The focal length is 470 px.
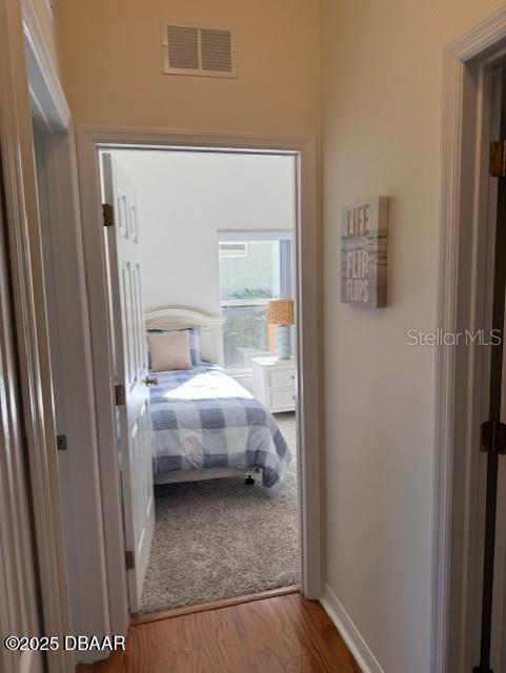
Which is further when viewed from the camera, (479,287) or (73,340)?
(73,340)

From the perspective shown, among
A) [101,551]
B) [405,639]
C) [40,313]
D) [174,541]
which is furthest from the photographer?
[174,541]

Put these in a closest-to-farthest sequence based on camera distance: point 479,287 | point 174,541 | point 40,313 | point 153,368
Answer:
1. point 40,313
2. point 479,287
3. point 174,541
4. point 153,368

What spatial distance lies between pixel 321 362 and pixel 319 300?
29 cm

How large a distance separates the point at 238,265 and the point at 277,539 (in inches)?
135

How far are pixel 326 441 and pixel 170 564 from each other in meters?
1.19

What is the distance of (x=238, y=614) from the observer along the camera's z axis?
7.32ft

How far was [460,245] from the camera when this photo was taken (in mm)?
1257

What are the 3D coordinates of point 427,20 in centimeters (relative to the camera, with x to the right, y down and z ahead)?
(49, -89, 133)

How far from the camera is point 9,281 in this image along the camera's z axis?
0.85 m

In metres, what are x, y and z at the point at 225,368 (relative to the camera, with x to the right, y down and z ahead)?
(-0.32, 0.38, 5.55)

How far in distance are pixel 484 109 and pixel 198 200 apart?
170 inches

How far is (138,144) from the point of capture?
75.0 inches

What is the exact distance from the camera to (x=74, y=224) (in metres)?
1.82

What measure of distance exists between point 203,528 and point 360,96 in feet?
8.41

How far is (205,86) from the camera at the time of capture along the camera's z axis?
193cm

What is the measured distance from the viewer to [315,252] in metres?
2.13

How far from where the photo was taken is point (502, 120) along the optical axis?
130cm

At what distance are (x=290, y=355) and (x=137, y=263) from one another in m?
2.95

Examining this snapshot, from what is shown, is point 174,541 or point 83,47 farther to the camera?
point 174,541

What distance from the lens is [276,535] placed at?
9.48 ft

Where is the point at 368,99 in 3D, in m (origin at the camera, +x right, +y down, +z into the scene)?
(0.41, -0.84, 1.68)

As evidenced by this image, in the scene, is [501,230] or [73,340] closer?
[501,230]
